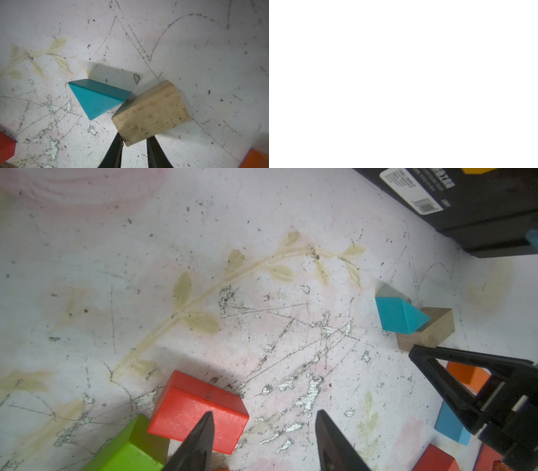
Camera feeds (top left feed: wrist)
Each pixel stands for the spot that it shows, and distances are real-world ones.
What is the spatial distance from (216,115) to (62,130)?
0.635 ft

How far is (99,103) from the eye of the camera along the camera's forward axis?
84mm

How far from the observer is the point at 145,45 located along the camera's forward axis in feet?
0.323

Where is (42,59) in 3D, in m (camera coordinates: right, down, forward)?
(-0.120, -0.029, 0.125)

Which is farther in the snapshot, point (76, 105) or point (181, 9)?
point (76, 105)

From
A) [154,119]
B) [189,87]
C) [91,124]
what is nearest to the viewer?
[154,119]

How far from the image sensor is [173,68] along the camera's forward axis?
9.7cm

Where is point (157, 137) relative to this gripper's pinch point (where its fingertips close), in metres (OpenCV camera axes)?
(0.028, 0.009, 0.015)

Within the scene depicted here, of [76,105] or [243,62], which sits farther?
[76,105]

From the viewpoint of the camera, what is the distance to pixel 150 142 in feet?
0.254

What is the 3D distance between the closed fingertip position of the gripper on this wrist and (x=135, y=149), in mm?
35

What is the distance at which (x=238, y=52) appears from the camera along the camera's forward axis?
85mm

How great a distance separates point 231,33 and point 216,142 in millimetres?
99

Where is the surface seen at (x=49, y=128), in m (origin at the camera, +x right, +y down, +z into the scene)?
(-0.124, 0.064, 0.140)

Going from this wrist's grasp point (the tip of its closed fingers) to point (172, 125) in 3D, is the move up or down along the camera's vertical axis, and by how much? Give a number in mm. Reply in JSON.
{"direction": "up", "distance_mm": 19}

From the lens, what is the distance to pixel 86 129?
127 mm

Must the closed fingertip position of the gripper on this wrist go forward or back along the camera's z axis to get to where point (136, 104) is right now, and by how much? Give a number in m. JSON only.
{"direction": "back", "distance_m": 0.019}

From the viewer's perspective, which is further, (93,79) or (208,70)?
(93,79)

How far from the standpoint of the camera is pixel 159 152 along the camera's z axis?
2.61 inches

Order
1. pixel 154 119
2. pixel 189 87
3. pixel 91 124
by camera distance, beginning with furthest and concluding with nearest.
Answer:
pixel 91 124
pixel 189 87
pixel 154 119

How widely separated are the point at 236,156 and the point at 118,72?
0.147 m

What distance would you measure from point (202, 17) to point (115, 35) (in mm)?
85

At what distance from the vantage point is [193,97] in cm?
9.7

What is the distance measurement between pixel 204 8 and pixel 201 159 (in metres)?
0.143

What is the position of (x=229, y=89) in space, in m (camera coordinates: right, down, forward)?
(0.092, 0.006, 0.090)

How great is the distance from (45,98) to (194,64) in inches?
7.56

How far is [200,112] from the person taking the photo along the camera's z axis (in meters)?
0.097
